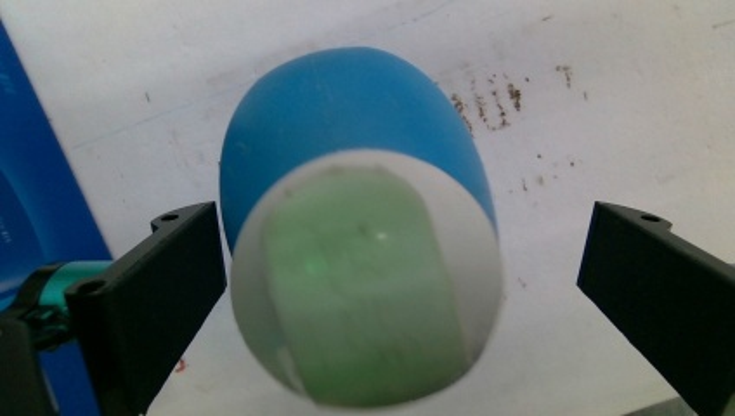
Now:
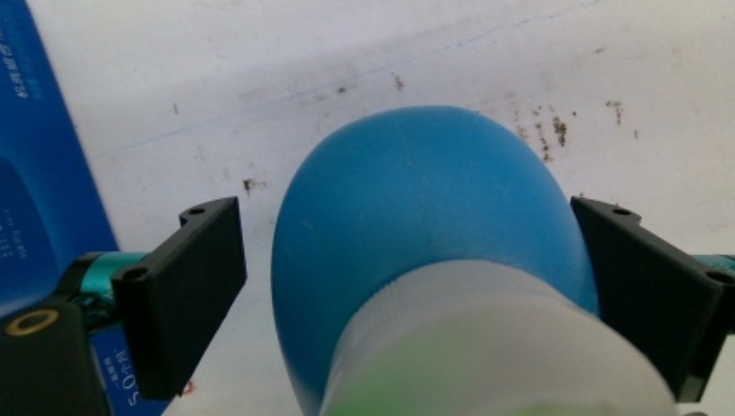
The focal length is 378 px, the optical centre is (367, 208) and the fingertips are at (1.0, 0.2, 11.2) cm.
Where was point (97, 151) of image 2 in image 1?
[74, 143]
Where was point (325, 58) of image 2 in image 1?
[287, 39]
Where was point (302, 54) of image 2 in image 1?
[266, 37]
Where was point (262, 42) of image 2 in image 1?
[227, 27]
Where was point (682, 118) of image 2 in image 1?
[626, 79]
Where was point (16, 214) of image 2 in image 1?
[5, 213]
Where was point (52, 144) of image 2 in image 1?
[29, 137]
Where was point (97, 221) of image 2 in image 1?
[79, 209]
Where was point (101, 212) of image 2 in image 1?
[82, 201]
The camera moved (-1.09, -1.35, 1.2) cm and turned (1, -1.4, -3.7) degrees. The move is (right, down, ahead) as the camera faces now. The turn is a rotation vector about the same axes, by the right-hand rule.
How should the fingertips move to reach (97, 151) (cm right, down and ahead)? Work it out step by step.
Same point in image 1: (74, 143)
Lens distortion: small, but the shift is too small to rely on once the turn is undone
Estimated depth ≈ 21.5 cm
Right of the camera ≈ -15.5 cm
Down from the camera ≈ -3.3 cm
From the fingertips = (right, down, depth) - fingertips = (-15.5, -3.3, 21.5) - (1.0, 0.2, 11.2) = (-16.5, -3.5, 10.3) cm
Between the fingers? no
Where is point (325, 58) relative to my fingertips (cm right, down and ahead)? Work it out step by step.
Same point in image 1: (287, 39)
Lens distortion: small
Without the rotation = (287, 39) rotated by (-1, 1.4, 3.7) degrees = (308, 43)
Parallax in x = 308 - 325 = -17 px
Pixels from centre = 308 - 367 = -59 px
Depth = (focal length × move right - pixels from centre × move ahead) / parallax = (378 × (-1.09) - (-59) × 1.2) / (-17) = (-412.02 - (-70.8)) / (-17) = -341.22 / (-17) = 20.1 cm
Right of the camera = (x - centre x) × depth / focal length = (325 - 367) × 20.1 / 378 = -2.2 cm
Down from the camera = (y - centre y) × depth / focal length = (58 - 208) × 20.1 / 378 = -8.0 cm
From the fingertips = (right, down, depth) - fingertips = (-2.2, -8.0, 20.1) - (1.0, 0.2, 11.2) = (-3.2, -8.2, 8.9) cm
Between the fingers? no
